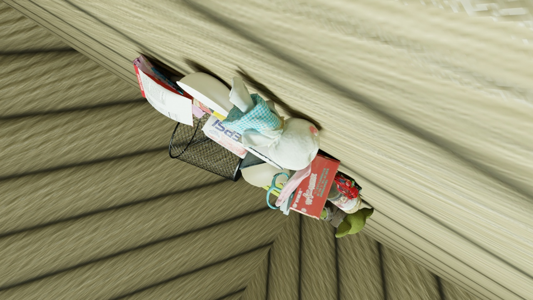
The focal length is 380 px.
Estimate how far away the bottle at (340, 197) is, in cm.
93.5
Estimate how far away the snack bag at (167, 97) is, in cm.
84.5
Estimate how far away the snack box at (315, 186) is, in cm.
79.5
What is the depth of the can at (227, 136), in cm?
98.6
